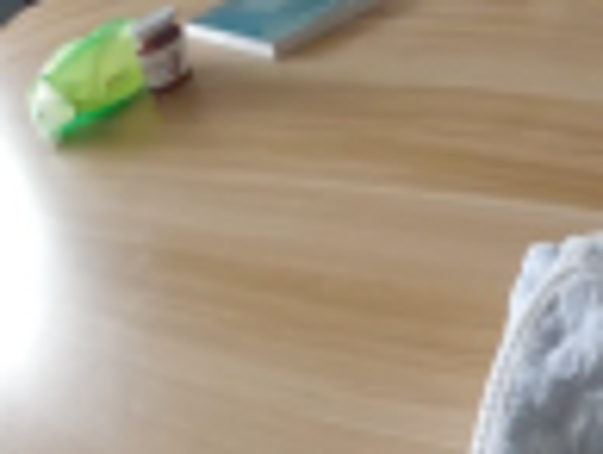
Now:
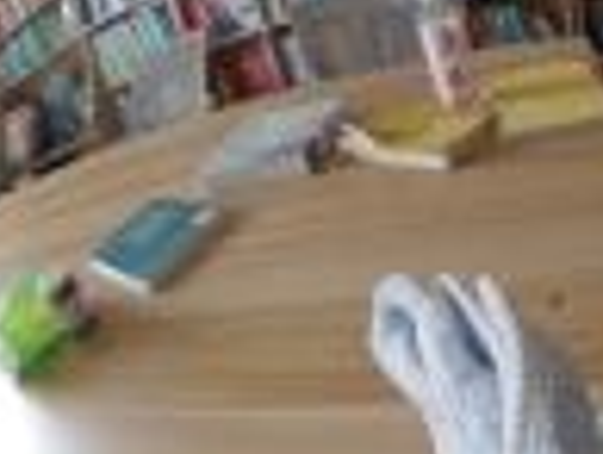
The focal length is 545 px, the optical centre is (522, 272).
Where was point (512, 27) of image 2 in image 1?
out of view
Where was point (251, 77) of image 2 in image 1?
out of view
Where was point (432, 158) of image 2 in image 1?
out of view
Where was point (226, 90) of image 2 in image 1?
out of view
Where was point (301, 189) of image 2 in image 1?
out of view
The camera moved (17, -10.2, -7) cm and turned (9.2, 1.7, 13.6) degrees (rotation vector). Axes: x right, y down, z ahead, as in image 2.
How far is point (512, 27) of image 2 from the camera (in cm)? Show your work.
Match in image 1: out of view, so can't triangulate
Depth: about 193.1 cm
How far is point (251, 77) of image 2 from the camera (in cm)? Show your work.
Match in image 1: out of view, so can't triangulate
Depth: about 201.3 cm
